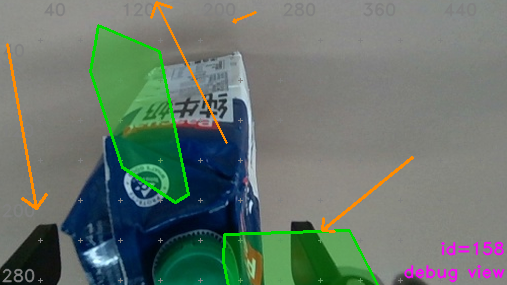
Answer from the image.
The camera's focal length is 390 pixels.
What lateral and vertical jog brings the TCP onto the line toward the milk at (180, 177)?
Move the gripper 0.1 in right and 1.0 in up.
